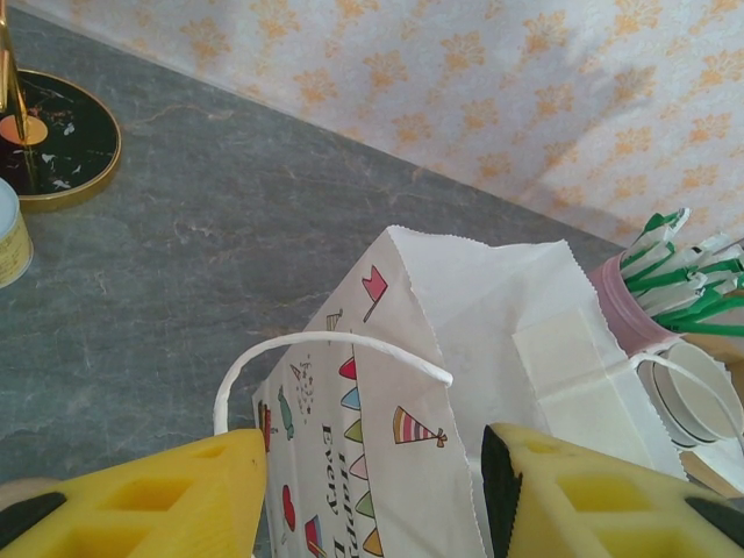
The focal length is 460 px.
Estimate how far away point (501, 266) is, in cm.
24.6
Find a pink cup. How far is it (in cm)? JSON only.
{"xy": [636, 331], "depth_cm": 46.7}
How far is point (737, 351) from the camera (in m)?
0.700
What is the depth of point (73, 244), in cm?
40.1
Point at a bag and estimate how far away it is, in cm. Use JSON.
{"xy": [373, 446], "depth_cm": 19.9}
